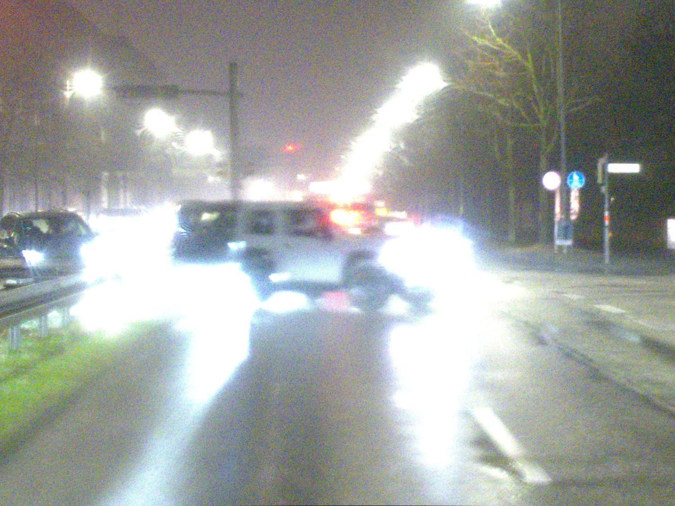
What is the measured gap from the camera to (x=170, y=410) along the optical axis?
38.5 feet

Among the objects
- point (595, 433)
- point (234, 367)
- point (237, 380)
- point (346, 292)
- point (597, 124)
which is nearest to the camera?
point (595, 433)

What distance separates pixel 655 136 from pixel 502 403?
35018 millimetres

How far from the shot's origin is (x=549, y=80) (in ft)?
190

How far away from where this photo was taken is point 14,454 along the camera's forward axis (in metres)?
8.96

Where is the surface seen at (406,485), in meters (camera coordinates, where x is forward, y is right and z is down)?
(8.42, 0.41, 1.35)

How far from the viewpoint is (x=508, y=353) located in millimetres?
16196

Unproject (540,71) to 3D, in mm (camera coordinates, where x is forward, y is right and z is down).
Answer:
(58054, 8156, -7280)

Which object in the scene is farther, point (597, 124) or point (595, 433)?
point (597, 124)

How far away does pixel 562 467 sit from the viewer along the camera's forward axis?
9.17 meters

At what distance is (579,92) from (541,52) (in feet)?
19.4

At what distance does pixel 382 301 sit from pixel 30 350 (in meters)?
9.74

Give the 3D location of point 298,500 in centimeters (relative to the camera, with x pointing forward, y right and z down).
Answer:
(796, -21, 135)

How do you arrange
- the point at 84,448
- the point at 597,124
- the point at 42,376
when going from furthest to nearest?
the point at 597,124, the point at 42,376, the point at 84,448

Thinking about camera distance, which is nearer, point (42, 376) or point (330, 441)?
point (330, 441)

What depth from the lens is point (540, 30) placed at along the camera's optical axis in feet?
191

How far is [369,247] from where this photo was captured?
73.2 ft

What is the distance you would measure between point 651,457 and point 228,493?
2.90 metres

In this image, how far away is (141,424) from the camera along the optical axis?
35.4ft

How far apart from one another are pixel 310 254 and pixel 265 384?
9.90 metres

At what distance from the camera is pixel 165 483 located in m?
8.45

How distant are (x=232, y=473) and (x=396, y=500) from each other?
1211mm

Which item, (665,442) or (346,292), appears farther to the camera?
(346,292)
